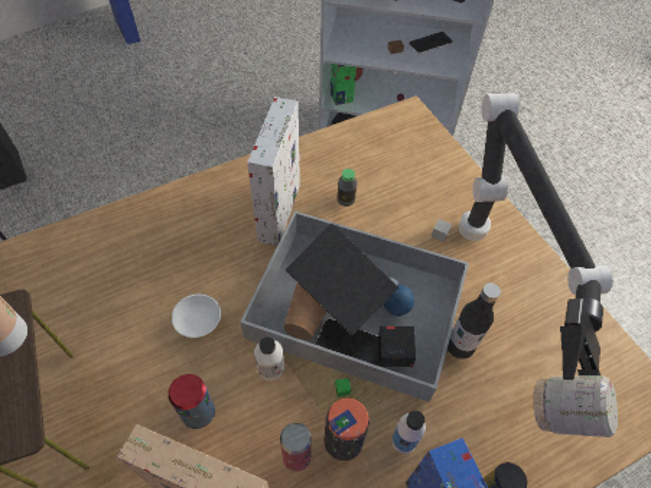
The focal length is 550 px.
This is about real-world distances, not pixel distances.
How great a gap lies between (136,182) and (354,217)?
4.032 feet

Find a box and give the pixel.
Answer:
(342, 279)

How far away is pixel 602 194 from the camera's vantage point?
7.363ft

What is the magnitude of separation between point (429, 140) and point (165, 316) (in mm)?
824

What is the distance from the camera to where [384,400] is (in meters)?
1.070

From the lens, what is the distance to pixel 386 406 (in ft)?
3.488

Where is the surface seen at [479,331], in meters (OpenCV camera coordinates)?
(0.289, 0.163, 1.019)

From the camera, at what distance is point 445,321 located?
117.2cm

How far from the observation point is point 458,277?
1220 mm

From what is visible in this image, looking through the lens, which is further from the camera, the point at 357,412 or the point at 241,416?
the point at 241,416

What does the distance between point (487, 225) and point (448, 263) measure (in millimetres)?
166

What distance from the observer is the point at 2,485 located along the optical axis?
95.8cm

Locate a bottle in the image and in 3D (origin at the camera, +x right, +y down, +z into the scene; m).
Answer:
(409, 432), at (0.144, 0.323, 0.924)

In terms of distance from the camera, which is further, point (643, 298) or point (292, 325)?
point (643, 298)

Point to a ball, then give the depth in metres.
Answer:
(400, 302), 1.127 metres

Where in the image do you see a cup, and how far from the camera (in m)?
(303, 315), 1.084 m

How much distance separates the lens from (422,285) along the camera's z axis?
122.3cm

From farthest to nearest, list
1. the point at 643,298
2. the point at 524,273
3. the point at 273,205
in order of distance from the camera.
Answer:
1. the point at 643,298
2. the point at 524,273
3. the point at 273,205

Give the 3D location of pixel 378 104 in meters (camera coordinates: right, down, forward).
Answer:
(0.209, -0.544, 2.181)

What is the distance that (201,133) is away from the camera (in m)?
2.385

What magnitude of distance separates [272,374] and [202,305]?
0.763 feet
